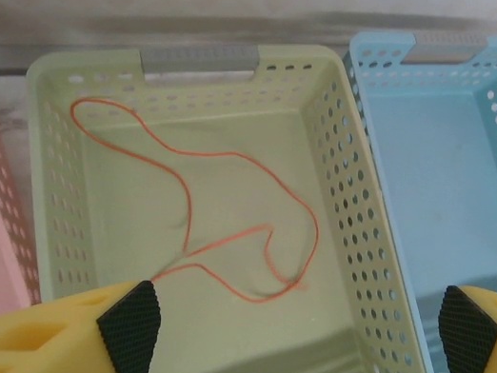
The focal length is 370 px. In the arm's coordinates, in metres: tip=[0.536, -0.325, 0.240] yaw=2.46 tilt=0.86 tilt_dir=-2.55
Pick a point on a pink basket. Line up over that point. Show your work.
Pink basket: pixel (15, 267)
Where the gripper would land: (214, 302)
Offset right in the image ≈ -0.112 m
Offset up in the image ≈ 0.016 m
Image right, in the arm's axes = (cos(yaw), sin(yaw)) = (cos(2.46), sin(2.46)) = (-0.777, 0.630)
Image up, in the arm's axes = (-sin(yaw), cos(yaw)) = (-0.630, -0.777)
Move = offset right * image right + offset up * image up = -0.112 * (-0.777, 0.630) + 0.016 * (-0.630, -0.777) = (0.077, -0.083) m
Target = tip + move = (0.536, -0.325) + (0.077, -0.083) = (0.613, -0.408) m
Distance to move = sqrt(0.077^2 + (-0.083)^2) = 0.113 m
Lined up to begin with (within 0.02 m)? 0.113 >= 0.02, so no
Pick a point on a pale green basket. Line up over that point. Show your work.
Pale green basket: pixel (301, 355)
Where the gripper would land: (214, 302)
Offset right in the image ≈ 0.072 m
Offset up in the image ≈ -0.039 m
Image right, in the arm's axes = (cos(yaw), sin(yaw)) = (cos(2.46), sin(2.46)) = (-0.777, 0.630)
Image up, in the arm's axes = (-sin(yaw), cos(yaw)) = (-0.630, -0.777)
Move = offset right * image right + offset up * image up = 0.072 * (-0.777, 0.630) + (-0.039) * (-0.630, -0.777) = (-0.031, 0.076) m
Target = tip + move = (0.536, -0.325) + (-0.031, 0.076) = (0.505, -0.249) m
Distance to move = sqrt((-0.031)^2 + 0.076^2) = 0.082 m
Lined up to begin with (within 0.02 m)? 0.082 >= 0.02, so no
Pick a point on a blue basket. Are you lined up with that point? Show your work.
Blue basket: pixel (491, 210)
Where the gripper would land: (214, 302)
Offset right in the image ≈ 0.282 m
Offset up in the image ≈ 0.097 m
Image right, in the arm's axes = (cos(yaw), sin(yaw)) = (cos(2.46), sin(2.46)) = (-0.777, 0.630)
Image up, in the arm's axes = (-sin(yaw), cos(yaw)) = (-0.630, -0.777)
Move = offset right * image right + offset up * image up = 0.282 * (-0.777, 0.630) + 0.097 * (-0.630, -0.777) = (-0.280, 0.102) m
Target = tip + move = (0.536, -0.325) + (-0.280, 0.102) = (0.256, -0.223) m
Distance to move = sqrt((-0.280)^2 + 0.102^2) = 0.298 m
Lined up (within 0.02 m)? 0.298 >= 0.02, so no
